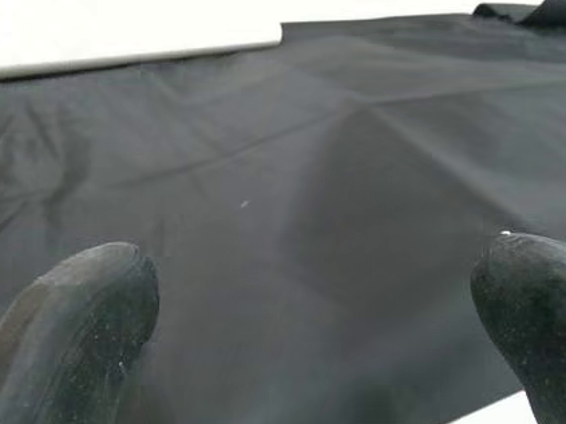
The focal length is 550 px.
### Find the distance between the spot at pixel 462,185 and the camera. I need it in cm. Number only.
31.8

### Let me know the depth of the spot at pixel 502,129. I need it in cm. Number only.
39.3

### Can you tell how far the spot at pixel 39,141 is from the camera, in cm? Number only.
35.2

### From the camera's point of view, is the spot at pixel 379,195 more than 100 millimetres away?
yep

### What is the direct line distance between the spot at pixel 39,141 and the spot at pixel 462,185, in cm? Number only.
26.6

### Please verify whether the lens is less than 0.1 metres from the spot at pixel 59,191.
nope

